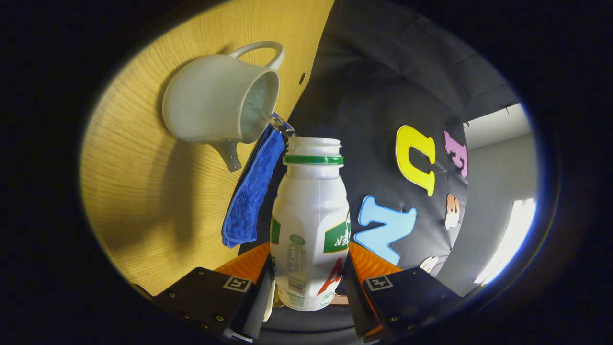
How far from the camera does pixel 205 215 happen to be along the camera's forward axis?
18.9cm

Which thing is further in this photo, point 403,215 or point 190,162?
point 403,215

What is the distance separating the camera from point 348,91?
0.520 m

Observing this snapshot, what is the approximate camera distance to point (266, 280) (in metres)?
0.082

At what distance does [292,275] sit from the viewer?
0.292ft

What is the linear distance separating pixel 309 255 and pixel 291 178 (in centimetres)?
5.6

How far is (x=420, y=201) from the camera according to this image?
533 mm

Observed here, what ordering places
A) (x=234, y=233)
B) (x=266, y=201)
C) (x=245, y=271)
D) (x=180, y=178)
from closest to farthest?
(x=245, y=271), (x=180, y=178), (x=234, y=233), (x=266, y=201)

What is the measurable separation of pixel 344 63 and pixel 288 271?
0.737 m

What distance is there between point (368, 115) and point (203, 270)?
2.171ft

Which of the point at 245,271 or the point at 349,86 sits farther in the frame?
the point at 349,86

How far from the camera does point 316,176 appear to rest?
0.282ft

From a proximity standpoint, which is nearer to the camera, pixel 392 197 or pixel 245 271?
pixel 245 271

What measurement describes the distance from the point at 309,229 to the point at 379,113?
63.9 cm

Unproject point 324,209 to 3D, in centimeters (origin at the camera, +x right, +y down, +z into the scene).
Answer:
(1.0, 2.1, 8.4)

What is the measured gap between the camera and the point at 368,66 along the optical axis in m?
0.461

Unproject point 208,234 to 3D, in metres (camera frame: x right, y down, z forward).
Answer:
(-0.172, 0.114, 0.208)

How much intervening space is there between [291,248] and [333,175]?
57mm

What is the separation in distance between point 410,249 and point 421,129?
0.644m

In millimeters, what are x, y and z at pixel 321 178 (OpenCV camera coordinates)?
(8, 2, 87)

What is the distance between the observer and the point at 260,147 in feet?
0.972

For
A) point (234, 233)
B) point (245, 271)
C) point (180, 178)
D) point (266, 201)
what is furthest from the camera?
point (266, 201)

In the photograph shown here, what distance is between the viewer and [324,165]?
8.6 centimetres
